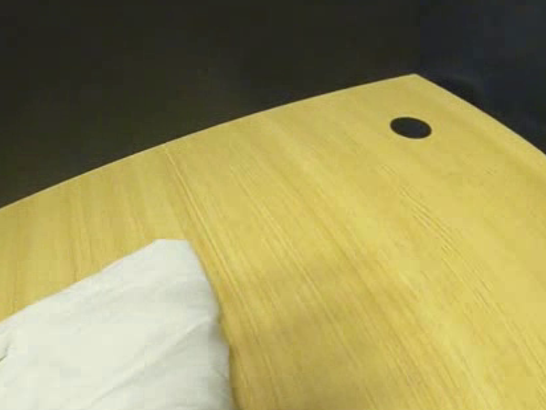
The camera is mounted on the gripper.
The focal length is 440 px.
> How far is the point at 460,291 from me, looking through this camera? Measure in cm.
35.0 centimeters
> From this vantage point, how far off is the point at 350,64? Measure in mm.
631 millimeters
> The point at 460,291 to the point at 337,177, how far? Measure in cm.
20.9 centimeters
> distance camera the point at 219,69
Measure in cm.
54.2 centimeters
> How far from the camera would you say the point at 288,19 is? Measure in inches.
20.7 inches
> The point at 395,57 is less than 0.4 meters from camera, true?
No
